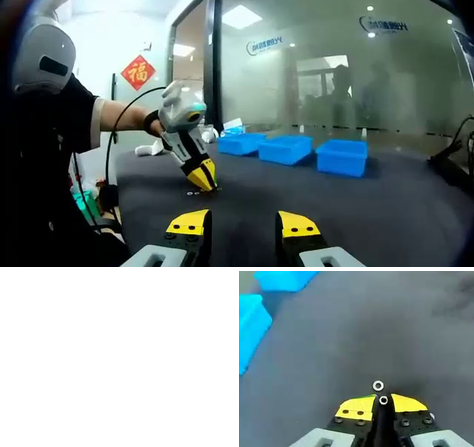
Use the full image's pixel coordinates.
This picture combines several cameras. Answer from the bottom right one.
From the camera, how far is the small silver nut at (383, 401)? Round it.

roughly 13 centimeters

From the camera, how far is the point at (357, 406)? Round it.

roughly 9 centimeters

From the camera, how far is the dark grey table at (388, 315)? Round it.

roughly 17 centimeters

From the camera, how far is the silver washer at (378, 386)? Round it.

roughly 14 centimeters

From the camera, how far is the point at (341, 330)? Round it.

roughly 17 centimeters

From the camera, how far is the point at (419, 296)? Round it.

roughly 18 centimeters

